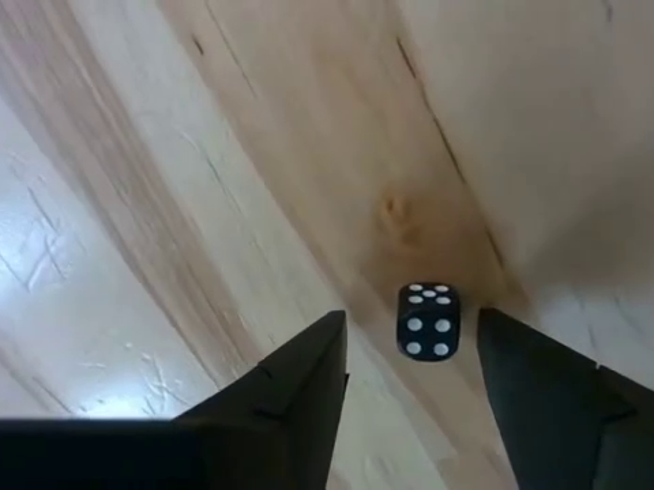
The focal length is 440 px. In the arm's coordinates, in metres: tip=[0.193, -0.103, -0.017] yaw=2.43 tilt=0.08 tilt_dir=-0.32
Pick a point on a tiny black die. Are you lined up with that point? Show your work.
Tiny black die: at (427, 323)
Going straight down, the gripper lands at: (418, 326)
Error right in the picture ≈ 0.001 m
Error up in the picture ≈ 0.009 m
Picture right, in the arm's axes = (cos(yaw), sin(yaw)) = (cos(2.43), sin(2.43)) = (-0.757, 0.653)
Picture up, in the arm's axes = (-sin(yaw), cos(yaw)) = (-0.653, -0.757)
Move = error right * picture right + error up * picture up = 0.001 * (-0.757, 0.653) + 0.009 * (-0.653, -0.757) = (-0.007, -0.006) m
New position = tip + move = (0.193, -0.103) + (-0.007, -0.006) = (0.186, -0.109) m
Distance to move = sqrt((-0.007)^2 + (-0.006)^2) = 0.009 m
Lined up (within 0.02 m)? 0.009 < 0.02, so yes
